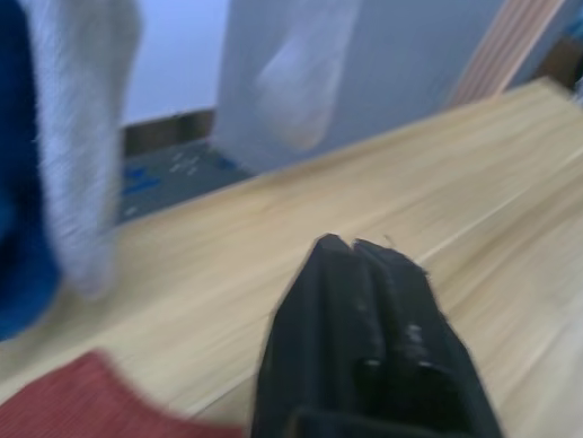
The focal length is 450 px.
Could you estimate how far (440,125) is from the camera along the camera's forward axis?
12.32 inches

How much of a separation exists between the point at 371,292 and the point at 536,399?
15.5 centimetres

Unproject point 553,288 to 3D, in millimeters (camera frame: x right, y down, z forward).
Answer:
(134, 36, 218)

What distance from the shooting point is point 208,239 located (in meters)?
0.233

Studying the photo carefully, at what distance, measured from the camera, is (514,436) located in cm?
17.1

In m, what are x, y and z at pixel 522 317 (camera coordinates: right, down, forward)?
(0.112, 0.048, 0.208)

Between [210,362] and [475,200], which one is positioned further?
[475,200]

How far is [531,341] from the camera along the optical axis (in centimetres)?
19.8

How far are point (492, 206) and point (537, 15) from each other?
0.826 ft

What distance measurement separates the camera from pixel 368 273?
0.077 meters

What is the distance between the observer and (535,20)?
39.7 centimetres

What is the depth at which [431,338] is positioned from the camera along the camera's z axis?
65 millimetres

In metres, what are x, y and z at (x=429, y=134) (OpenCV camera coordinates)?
(0.096, -0.058, 0.306)

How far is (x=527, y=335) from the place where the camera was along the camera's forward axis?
0.201m

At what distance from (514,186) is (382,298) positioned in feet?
0.780

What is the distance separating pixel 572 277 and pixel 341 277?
0.205 meters

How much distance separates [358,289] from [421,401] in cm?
1.9

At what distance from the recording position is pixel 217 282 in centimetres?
21.5

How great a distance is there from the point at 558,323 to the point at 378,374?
18.5cm

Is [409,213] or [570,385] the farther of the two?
[409,213]
